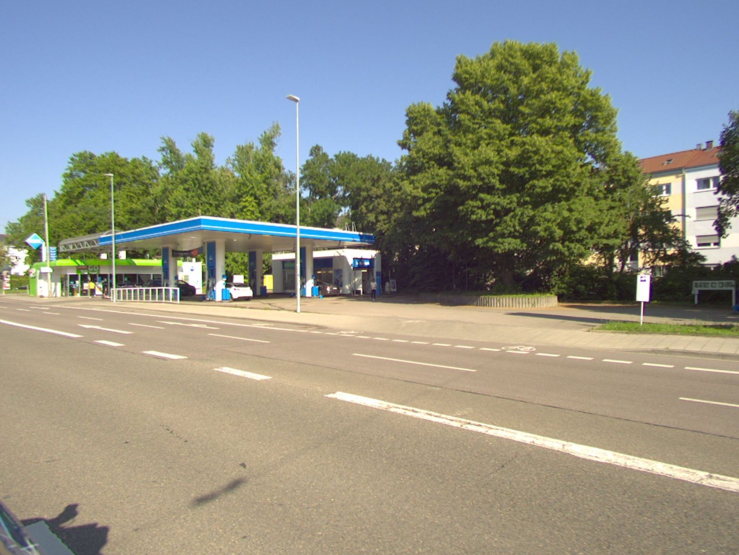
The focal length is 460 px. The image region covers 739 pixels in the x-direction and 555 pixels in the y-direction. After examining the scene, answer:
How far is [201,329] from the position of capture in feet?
53.4

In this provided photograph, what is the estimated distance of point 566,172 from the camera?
23.8m

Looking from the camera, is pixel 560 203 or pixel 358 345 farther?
pixel 560 203

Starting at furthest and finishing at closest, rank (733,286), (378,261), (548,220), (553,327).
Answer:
(378,261) > (733,286) > (548,220) > (553,327)

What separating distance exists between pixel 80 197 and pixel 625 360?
89795mm

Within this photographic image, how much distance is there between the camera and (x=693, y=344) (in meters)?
10.8

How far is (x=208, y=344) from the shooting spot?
38.1 ft

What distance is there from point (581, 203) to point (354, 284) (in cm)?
2355

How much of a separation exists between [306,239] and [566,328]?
2375 cm

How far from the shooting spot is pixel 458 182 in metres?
24.4

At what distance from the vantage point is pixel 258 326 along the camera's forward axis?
1830 cm

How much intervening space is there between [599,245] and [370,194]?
27.5 meters

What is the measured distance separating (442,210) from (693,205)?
33814 millimetres

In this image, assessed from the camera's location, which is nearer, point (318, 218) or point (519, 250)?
point (519, 250)

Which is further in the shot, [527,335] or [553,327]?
[553,327]

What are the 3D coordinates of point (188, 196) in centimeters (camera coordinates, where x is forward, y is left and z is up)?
(6196, 2449, 1059)

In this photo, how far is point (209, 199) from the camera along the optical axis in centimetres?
6297

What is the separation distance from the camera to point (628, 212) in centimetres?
3428

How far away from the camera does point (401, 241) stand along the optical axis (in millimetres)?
45353

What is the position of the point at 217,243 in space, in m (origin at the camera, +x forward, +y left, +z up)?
(34.42, 11.40, 2.51)

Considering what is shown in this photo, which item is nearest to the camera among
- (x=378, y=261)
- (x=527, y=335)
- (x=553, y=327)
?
(x=527, y=335)

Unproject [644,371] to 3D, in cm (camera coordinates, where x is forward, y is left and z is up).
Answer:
(828, -483, -161)

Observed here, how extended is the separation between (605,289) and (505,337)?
24.9 metres
